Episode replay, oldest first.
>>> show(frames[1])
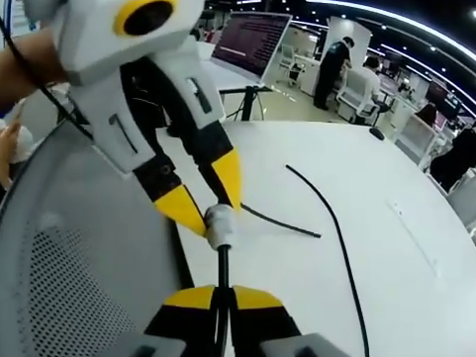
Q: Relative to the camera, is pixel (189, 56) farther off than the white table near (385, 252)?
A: Nope.
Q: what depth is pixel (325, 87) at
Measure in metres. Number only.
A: 3.334
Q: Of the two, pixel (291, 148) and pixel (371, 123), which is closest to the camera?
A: pixel (291, 148)
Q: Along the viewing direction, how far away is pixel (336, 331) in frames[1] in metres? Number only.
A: 0.235
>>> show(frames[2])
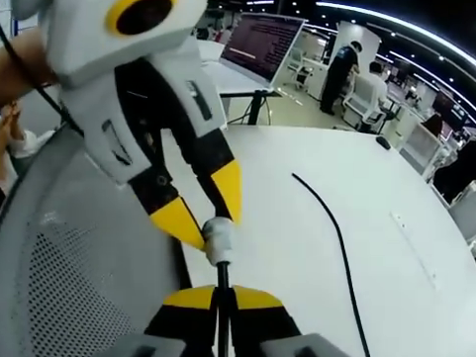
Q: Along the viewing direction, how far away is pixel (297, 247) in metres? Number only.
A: 0.361
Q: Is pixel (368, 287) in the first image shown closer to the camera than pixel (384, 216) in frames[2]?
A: Yep.
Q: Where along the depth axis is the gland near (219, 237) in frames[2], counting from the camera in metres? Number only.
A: 0.118
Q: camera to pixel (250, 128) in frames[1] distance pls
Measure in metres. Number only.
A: 0.670
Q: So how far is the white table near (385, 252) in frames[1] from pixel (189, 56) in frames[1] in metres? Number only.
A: 0.510
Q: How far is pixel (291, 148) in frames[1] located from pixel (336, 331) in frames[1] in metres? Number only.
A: 0.500
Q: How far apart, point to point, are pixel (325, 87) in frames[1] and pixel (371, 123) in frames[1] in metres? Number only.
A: 1.162
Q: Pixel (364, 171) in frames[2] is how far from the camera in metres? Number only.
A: 0.641
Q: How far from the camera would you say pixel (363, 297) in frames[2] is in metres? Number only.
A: 0.295
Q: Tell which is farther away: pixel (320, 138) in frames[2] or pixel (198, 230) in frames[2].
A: pixel (320, 138) in frames[2]
